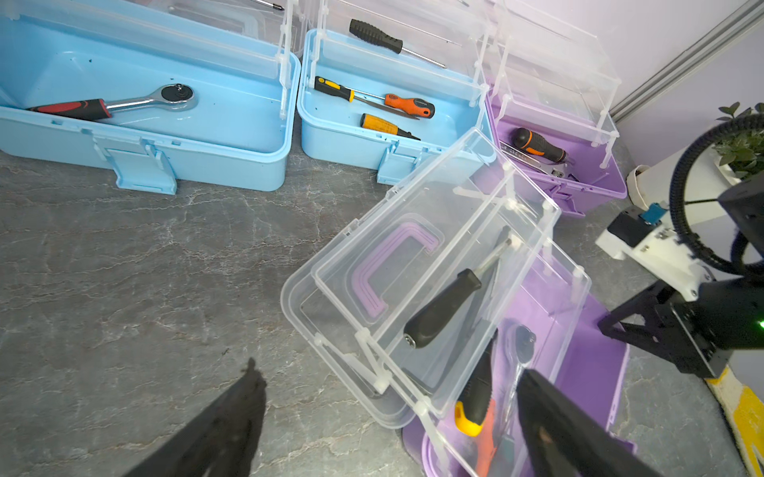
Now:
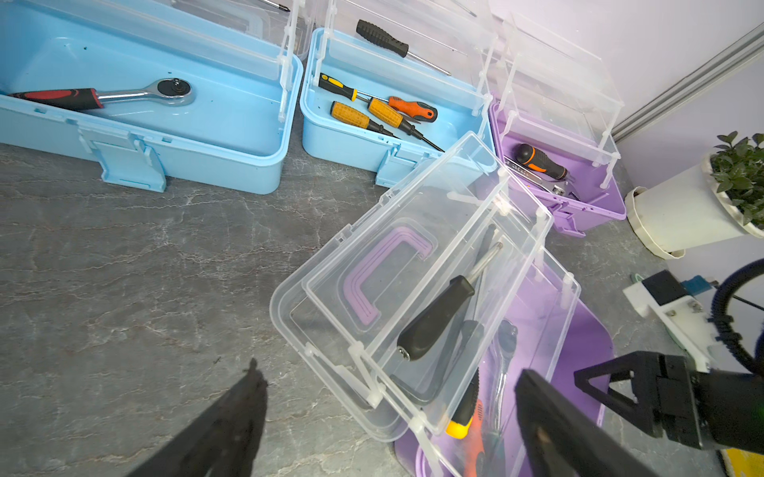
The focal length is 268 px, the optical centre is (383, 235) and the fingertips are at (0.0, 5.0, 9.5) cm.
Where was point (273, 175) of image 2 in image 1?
[279, 171]
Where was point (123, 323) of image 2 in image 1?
[134, 320]
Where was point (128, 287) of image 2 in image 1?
[137, 285]
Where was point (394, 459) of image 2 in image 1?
[400, 443]
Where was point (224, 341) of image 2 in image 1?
[231, 333]
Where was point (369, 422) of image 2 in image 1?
[376, 409]
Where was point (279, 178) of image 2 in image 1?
[284, 174]
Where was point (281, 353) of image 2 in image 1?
[286, 343]
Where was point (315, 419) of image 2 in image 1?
[322, 404]
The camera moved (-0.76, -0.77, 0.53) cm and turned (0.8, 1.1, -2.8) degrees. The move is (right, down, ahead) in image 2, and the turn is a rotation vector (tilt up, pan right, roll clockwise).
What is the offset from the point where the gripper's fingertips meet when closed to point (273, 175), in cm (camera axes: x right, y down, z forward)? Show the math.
In image 1: (279, 171)
Lens distortion: small
Corrected for the turn = (279, 171) rotated by (-0.8, -1.1, 2.8) degrees = (277, 169)
Disparity in y = 169 − 175 = -6 px, too small to triangulate
Depth by eye ≈ 27.8 cm
Right of the camera ≈ -11.4 cm
Down from the camera ≈ -5.9 cm
From the fingertips = (right, down, depth) − fingertips = (-11.4, -5.9, 27.8) − (0.0, 5.0, 9.5) = (-11.4, -10.9, 18.3) cm
Is that point where the fingertips would close? no
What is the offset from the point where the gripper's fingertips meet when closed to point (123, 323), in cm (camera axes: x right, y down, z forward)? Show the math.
In image 1: (134, 320)
Lens distortion: small, but non-square pixels can throw off triangulation
Depth by eye ≈ 22.8 cm
Right of the camera ≈ -22.3 cm
Down from the camera ≈ 7.1 cm
From the fingertips = (right, down, depth) − fingertips = (-22.3, 7.1, 22.8) − (0.0, 5.0, 9.5) = (-22.3, 2.1, 13.3) cm
Is that point where the fingertips would close? no
